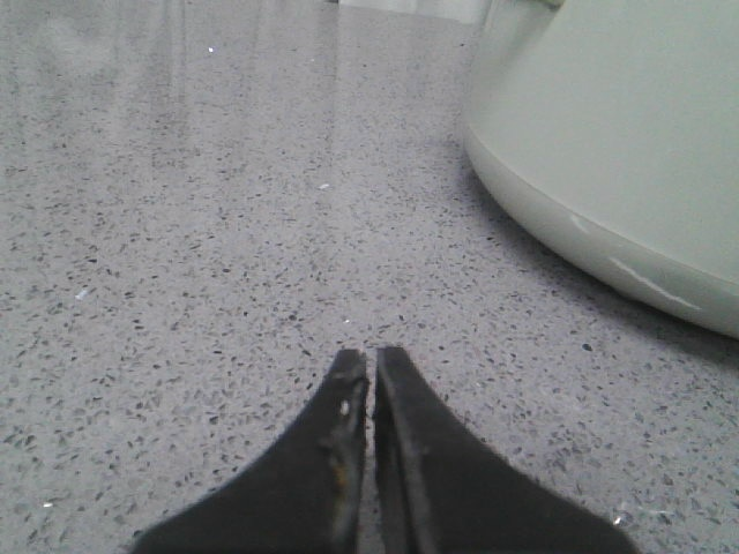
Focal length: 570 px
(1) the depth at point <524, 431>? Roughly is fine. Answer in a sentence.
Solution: I'd estimate 0.17m.
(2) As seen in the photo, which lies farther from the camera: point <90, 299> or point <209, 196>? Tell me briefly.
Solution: Farther: point <209, 196>
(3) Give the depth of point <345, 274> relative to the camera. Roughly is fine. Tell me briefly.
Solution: Approximately 0.22m.
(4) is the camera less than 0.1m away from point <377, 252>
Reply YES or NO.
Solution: NO
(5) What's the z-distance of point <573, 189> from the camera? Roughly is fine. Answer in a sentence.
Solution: The depth is 0.19m.
